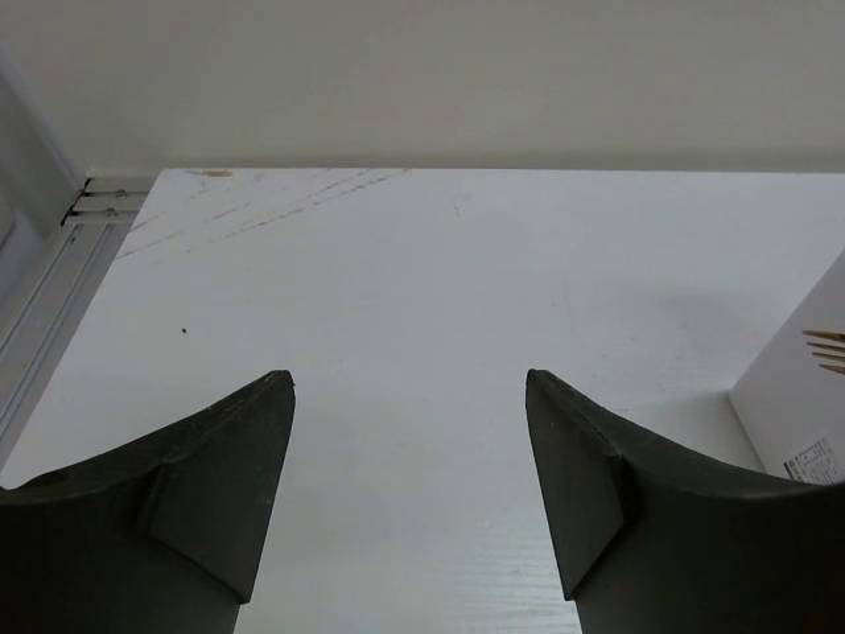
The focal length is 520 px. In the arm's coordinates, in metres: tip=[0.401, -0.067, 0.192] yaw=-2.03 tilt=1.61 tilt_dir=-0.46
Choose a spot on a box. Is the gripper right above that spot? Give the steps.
Box: pixel (787, 399)
Spot straight below the gripper: (411, 568)
Gap right in the image ~ 0.215 m
Gap up in the image ~ 0.076 m
Image right, in the arm's axes = (cos(yaw), sin(yaw)) = (cos(-2.03), sin(-2.03)) = (-0.443, -0.896)
Image up, in the arm's axes = (-sin(yaw), cos(yaw)) = (0.896, -0.443)
Move = gap right * image right + gap up * image up = 0.215 * (-0.443, -0.896) + 0.076 * (0.896, -0.443) = (-0.027, -0.226) m
Goal = tip + move = (0.401, -0.067) + (-0.027, -0.226) = (0.374, -0.293) m
Distance to move = sqrt((-0.027)**2 + (-0.226)**2) = 0.228 m
Lined up (within 0.02 m)? 0.228 >= 0.02, so no
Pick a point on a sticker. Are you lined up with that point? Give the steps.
Sticker: pixel (813, 465)
Spot straight below the gripper: (411, 568)
Gap right in the image ~ 0.219 m
Gap up in the image ~ 0.040 m
Image right, in the arm's axes = (cos(yaw), sin(yaw)) = (cos(-2.03), sin(-2.03)) = (-0.443, -0.896)
Image up, in the arm's axes = (-sin(yaw), cos(yaw)) = (0.896, -0.443)
Move = gap right * image right + gap up * image up = 0.219 * (-0.443, -0.896) + 0.040 * (0.896, -0.443) = (-0.061, -0.214) m
Goal = tip + move = (0.401, -0.067) + (-0.061, -0.214) = (0.340, -0.281) m
Distance to move = sqrt((-0.061)**2 + (-0.214)**2) = 0.223 m
Lined up (within 0.02 m)? 0.223 >= 0.02, so no
